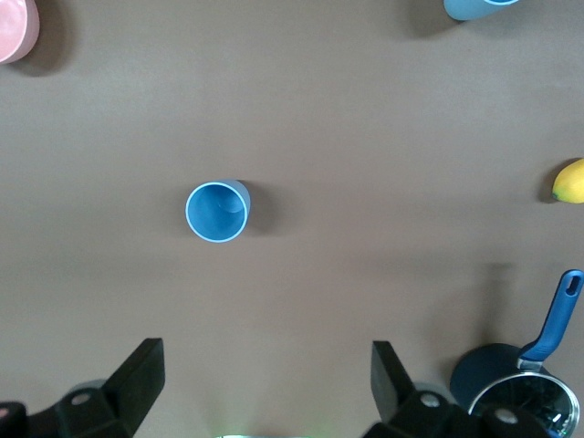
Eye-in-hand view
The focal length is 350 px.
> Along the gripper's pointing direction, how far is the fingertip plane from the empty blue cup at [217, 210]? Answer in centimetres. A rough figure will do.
38 cm
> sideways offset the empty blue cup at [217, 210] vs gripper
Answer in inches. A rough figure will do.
left by 4 in
